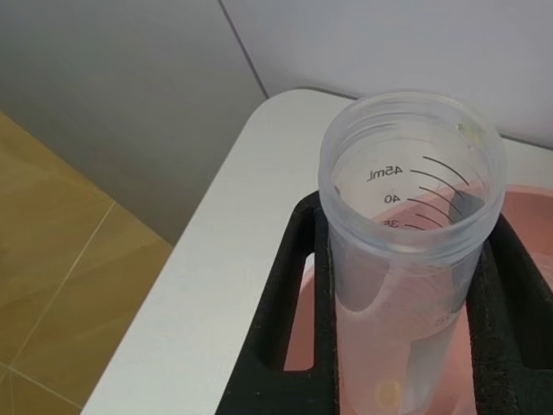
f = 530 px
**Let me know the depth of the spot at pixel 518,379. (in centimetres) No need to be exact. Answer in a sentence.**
The spot at pixel 518,379 sits 7 centimetres from the camera.

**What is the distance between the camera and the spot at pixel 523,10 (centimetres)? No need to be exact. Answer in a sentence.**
The distance between the lens and the spot at pixel 523,10 is 19 centimetres.

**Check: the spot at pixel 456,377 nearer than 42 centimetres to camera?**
yes

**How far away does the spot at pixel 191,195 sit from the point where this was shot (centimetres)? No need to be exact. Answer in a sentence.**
In this image, the depth of the spot at pixel 191,195 is roughly 64 centimetres.

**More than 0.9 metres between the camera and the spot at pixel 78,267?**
yes

